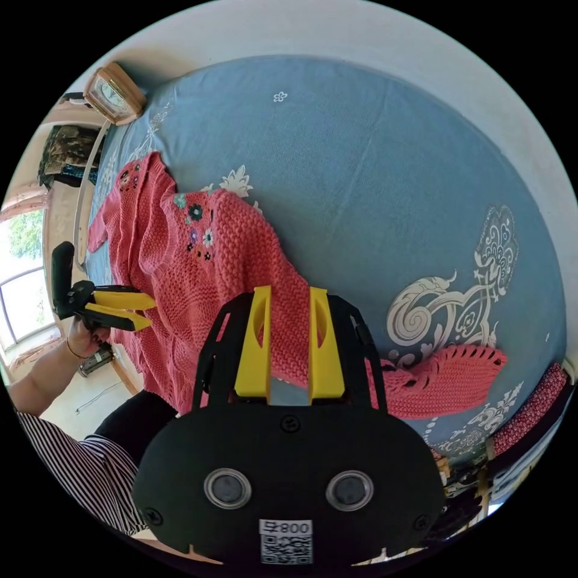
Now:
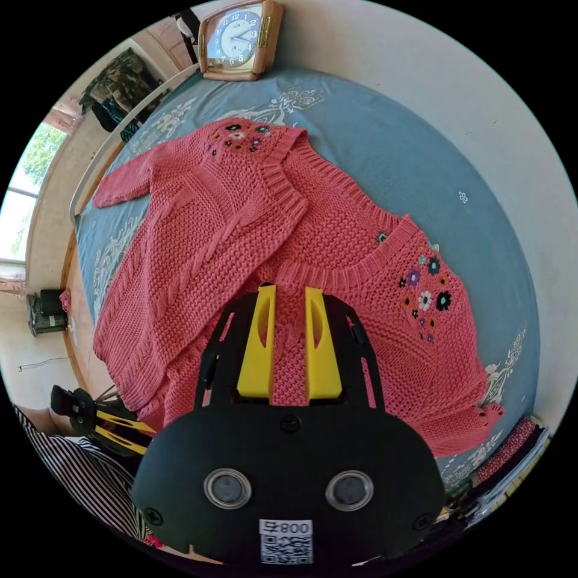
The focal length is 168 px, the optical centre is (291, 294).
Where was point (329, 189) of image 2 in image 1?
[166, 187]
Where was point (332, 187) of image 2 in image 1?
[166, 184]
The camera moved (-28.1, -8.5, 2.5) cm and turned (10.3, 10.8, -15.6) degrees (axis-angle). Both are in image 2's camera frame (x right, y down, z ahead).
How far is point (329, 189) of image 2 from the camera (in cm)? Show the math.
Same point in image 1: (166, 187)
Lens distortion: too large to triangulate
Depth ≈ 20.6 cm
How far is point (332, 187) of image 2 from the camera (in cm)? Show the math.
Same point in image 1: (166, 184)
Lens distortion: too large to triangulate
Depth ≈ 20.4 cm
